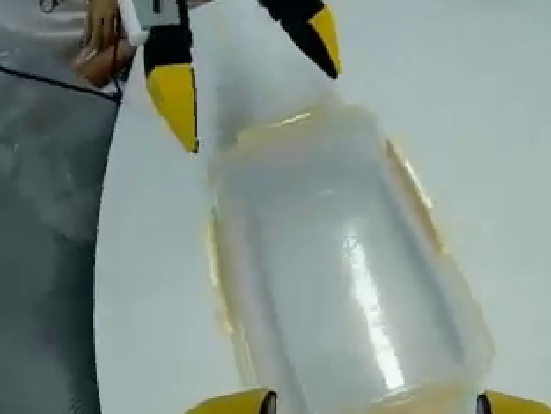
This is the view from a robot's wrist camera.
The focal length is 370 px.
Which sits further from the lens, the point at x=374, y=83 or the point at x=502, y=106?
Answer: the point at x=374, y=83
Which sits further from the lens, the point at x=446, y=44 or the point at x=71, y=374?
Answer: the point at x=446, y=44
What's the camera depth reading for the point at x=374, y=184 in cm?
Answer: 27.3 cm
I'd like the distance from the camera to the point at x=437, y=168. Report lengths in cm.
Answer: 26.2 cm
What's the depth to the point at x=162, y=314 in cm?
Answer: 27.1 cm
